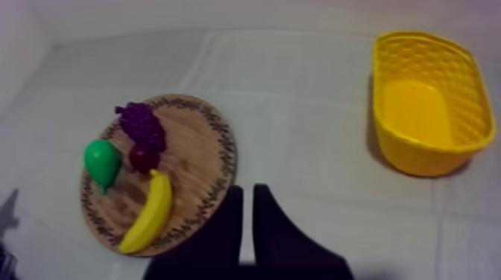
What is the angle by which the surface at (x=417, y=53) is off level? 79 degrees
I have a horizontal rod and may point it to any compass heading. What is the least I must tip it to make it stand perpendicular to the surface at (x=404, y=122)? 89 degrees
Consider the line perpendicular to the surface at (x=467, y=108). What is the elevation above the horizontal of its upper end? 14 degrees
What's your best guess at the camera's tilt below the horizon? 56 degrees
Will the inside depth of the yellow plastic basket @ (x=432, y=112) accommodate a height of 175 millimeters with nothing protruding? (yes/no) no
